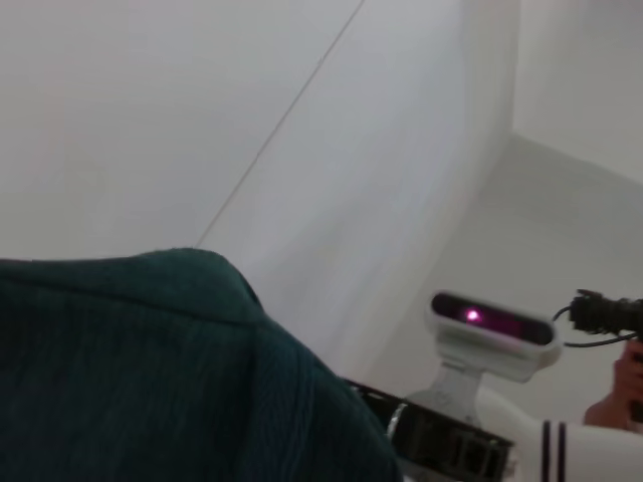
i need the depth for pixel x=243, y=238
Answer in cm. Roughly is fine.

roughly 83 cm

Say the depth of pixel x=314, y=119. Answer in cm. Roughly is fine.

roughly 85 cm

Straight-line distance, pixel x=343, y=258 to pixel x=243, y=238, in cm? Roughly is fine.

roughly 36 cm

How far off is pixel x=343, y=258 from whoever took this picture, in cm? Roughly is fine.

roughly 116 cm

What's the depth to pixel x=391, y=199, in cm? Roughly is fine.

roughly 125 cm

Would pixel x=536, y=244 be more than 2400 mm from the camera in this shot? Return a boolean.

false

